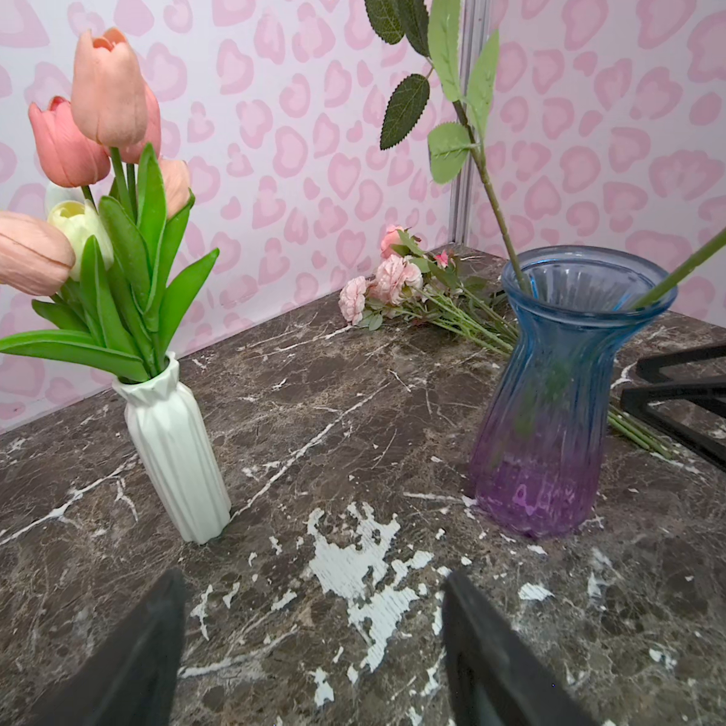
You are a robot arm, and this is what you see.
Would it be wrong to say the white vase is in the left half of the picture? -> No.
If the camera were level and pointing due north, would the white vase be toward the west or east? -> West.
